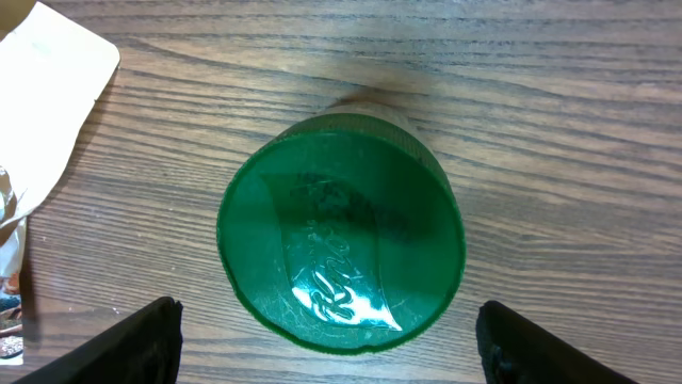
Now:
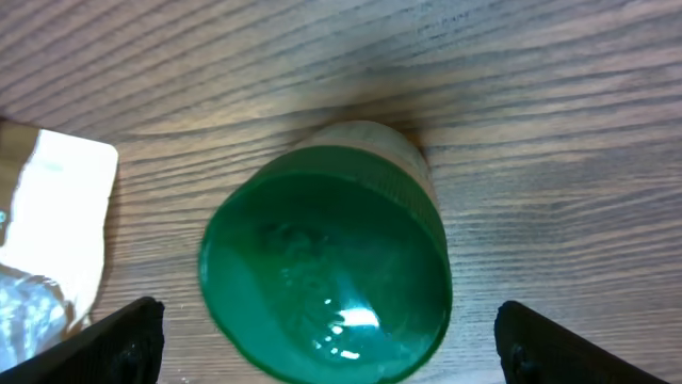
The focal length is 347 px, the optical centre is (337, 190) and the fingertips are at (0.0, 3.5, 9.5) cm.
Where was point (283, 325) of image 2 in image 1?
[290, 274]
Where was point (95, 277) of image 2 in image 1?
[52, 180]
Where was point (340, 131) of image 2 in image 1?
[378, 110]
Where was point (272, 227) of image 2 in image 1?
[316, 178]
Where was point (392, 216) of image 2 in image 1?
[435, 199]
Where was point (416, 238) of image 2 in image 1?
[448, 225]
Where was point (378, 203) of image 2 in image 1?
[427, 184]
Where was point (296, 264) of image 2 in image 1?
[326, 219]
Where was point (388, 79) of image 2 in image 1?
[423, 77]
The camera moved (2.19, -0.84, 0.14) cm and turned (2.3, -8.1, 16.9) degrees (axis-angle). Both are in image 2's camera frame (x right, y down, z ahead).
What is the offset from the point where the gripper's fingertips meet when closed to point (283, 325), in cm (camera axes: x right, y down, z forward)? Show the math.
Match in image 1: (290, 274)
Lens distortion: small
Without the rotation = (290, 274) rotated by (-2.3, 8.1, -16.9) degrees = (367, 291)
Shift in x = 367 - 283 = 84 px
Pixels from centre = 367 - 337 = 30 px
Depth = (focal length * move right - pixels from centre * move ahead) / shift = (347 * 2.19 - 30 * 0.14) / 84 = (759.93 - 4.2) / 84 = 755.73 / 84 = 9.0 cm
Right of the camera = (x - centre x) * depth / focal length = (283 - 337) * 9.0 / 347 = -1.4 cm
Down from the camera = (y - centre y) * depth / focal length = (325 - 190) * 9.0 / 347 = 3.5 cm
From the fingertips = (right, down, depth) - fingertips = (-1.4, 3.5, 9.0) - (0.0, 3.5, 9.5) = (-1.4, 0.0, -0.5) cm
Between the fingers? yes
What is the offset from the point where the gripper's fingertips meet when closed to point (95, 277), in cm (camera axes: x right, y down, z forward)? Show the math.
Match in image 1: (52, 180)
Lens distortion: small
Without the rotation = (52, 180) rotated by (-2.3, 8.1, -16.9) degrees = (135, 263)
Shift in x = 135 - 95 = 40 px
Pixels from centre = 135 - 337 = -202 px
Depth = (focal length * move right - pixels from centre * move ahead) / shift = (347 * 2.19 - (-202) * 0.14) / 40 = (759.93 - (-28.28)) / 40 = 788.21 / 40 = 19.7 cm
Right of the camera ~ -14.0 cm
Down from the camera ~ 5.0 cm
From the fingertips = (right, down, depth) - fingertips = (-14.0, 5.0, 19.7) - (0.0, 3.5, 9.5) = (-14.0, 1.5, 10.2) cm
Between the fingers? no
